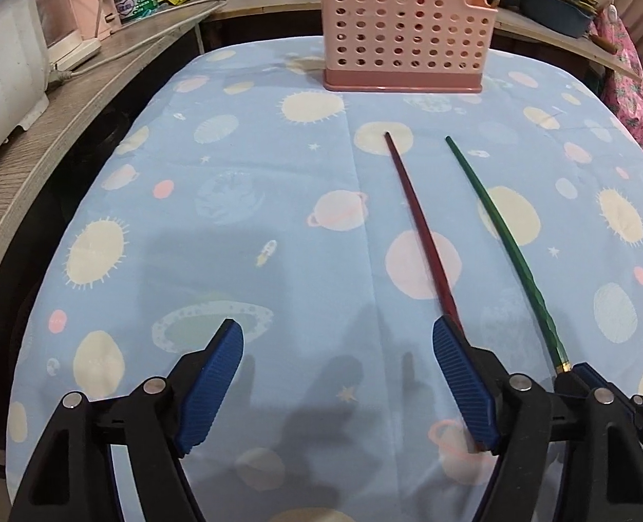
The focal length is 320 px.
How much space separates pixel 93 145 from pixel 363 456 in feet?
1.811

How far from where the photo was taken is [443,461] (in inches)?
4.92

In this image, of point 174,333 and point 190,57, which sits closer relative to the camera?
point 174,333

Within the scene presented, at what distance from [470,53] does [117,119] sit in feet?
1.719

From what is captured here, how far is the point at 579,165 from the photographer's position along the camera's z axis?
0.223 meters

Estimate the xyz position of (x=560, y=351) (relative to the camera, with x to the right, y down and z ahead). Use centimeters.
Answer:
(14.1, 5.8, 14.4)

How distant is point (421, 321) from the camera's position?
16.6 cm

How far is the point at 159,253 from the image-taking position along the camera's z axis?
0.656 ft

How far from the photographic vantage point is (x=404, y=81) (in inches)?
11.30

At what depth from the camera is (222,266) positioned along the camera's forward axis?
0.192m

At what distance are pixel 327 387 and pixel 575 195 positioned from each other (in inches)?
9.93

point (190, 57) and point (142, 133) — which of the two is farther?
point (190, 57)

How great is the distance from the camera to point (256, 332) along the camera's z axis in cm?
16.9

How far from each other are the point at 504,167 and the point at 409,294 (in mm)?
149

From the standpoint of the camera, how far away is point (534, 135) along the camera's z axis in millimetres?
248

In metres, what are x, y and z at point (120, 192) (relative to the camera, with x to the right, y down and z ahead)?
(-0.181, -0.057, 0.237)

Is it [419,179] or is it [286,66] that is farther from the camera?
[286,66]

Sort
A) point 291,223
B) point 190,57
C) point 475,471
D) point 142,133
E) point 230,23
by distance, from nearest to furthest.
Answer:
point 475,471 → point 291,223 → point 142,133 → point 190,57 → point 230,23

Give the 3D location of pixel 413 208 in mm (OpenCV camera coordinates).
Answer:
(62, -35, 205)

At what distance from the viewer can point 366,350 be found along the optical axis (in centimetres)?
16.0

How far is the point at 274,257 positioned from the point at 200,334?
0.065 meters

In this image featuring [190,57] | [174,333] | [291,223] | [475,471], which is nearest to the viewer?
[475,471]

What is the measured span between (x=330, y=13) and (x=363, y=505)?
1.209 ft
